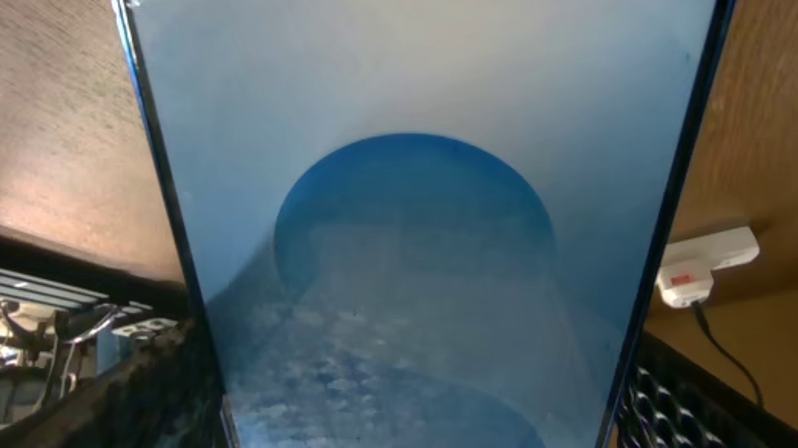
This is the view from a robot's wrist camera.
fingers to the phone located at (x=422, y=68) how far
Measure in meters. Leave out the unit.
0.056
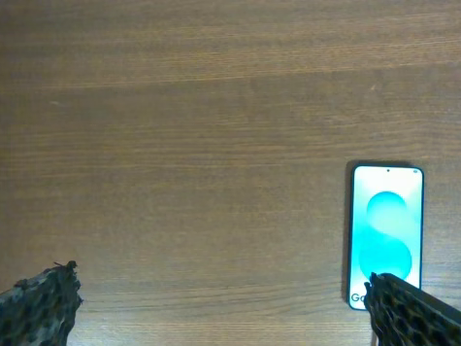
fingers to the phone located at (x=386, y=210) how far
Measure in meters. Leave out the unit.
0.302
